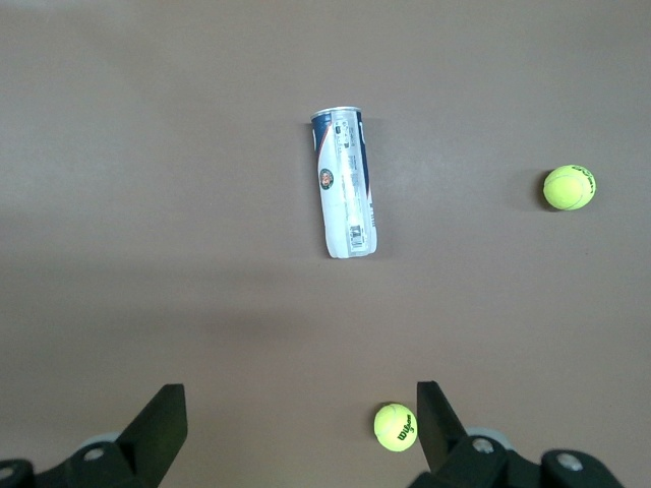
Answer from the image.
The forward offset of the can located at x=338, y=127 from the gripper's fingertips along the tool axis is 400 mm.
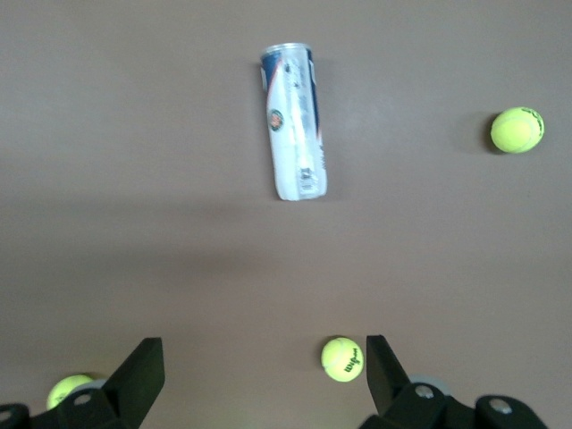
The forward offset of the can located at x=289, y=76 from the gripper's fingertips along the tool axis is 326 mm.
